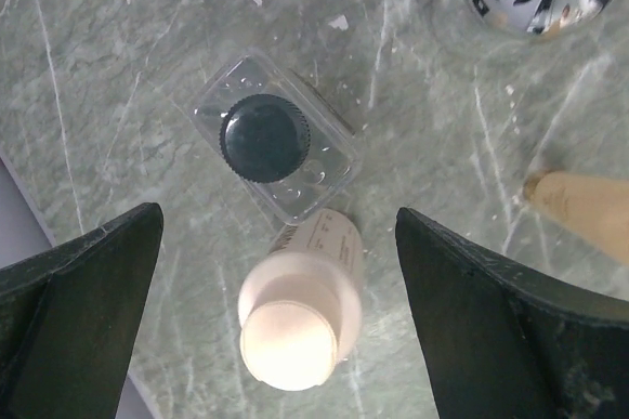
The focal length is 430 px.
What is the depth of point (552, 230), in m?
0.315
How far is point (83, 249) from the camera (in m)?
0.102
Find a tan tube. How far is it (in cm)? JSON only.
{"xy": [589, 205], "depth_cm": 23.0}
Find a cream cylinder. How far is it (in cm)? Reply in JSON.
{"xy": [300, 304], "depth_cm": 19.7}
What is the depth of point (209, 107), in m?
0.187
